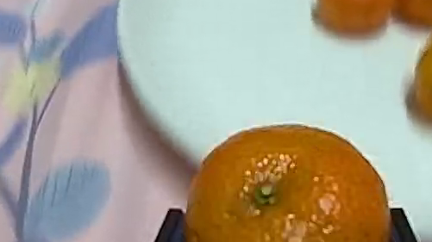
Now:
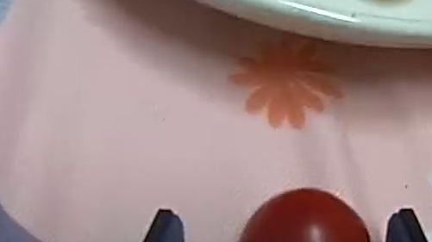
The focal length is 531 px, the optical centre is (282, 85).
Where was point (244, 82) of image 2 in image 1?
out of view
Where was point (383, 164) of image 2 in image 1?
out of view
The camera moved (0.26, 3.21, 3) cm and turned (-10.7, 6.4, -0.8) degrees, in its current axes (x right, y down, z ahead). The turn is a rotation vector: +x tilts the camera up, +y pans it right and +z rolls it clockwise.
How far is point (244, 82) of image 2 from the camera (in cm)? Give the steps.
In image 1: out of view, so can't triangulate
Estimated depth ~ 15.7 cm
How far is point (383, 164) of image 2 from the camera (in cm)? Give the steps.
In image 1: out of view, so can't triangulate
Estimated depth ~ 14.8 cm
